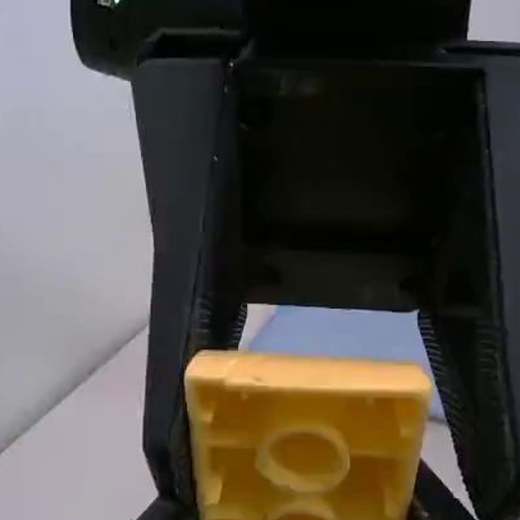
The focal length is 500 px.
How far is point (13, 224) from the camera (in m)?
0.497
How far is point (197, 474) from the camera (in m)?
0.072
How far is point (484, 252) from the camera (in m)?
0.080
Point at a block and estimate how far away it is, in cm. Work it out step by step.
Location: (305, 478)
Edges: (195, 475), (415, 475)
Size in the image = 415 − 195 = 220 px
Real size ≈ 3.1 cm
Distance from the camera = focal length × real size ÷ size in the image = 500 × 3.1 ÷ 220 = 7.0 cm
